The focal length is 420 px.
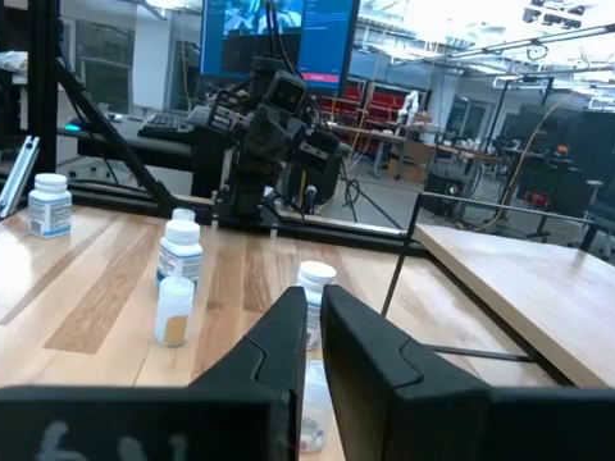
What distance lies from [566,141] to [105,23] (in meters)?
3.971

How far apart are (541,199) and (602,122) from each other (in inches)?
29.43

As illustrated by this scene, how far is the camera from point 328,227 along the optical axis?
74.6cm

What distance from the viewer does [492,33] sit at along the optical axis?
4.042 meters

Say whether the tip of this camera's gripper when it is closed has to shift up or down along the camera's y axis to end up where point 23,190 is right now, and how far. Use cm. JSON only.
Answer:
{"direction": "up", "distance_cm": 7.7}

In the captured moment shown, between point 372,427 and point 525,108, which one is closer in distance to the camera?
point 372,427

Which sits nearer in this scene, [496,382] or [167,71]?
[496,382]

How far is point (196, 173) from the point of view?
0.829 metres

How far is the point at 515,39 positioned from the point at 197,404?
15.774 ft

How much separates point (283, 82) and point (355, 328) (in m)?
0.505

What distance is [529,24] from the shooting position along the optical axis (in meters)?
3.990

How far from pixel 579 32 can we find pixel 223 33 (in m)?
4.275

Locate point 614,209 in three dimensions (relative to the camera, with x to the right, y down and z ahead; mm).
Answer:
(2295, -158, 3300)

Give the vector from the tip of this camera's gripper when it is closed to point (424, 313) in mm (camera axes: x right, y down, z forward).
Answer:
(146, 86, 433)

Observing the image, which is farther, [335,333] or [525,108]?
[525,108]

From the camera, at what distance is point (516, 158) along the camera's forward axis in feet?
12.042

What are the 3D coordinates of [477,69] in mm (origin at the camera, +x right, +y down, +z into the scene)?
(1594, -1522, 4068)

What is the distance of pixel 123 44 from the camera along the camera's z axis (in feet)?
10.914

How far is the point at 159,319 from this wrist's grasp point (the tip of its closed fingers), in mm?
285

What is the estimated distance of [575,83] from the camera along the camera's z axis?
13.166 feet

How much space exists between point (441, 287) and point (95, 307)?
478 millimetres

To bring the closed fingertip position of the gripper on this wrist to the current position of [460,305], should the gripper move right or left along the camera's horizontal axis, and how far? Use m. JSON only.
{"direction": "right", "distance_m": 0.208}

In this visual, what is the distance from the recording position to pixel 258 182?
651 mm

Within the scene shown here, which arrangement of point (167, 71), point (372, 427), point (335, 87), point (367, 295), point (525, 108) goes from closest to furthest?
point (372, 427)
point (367, 295)
point (335, 87)
point (167, 71)
point (525, 108)

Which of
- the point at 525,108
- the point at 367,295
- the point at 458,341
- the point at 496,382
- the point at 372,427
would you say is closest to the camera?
the point at 372,427

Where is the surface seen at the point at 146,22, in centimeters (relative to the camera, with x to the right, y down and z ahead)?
(-132.0, -170.5, 330.2)

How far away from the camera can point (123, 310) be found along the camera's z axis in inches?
15.34
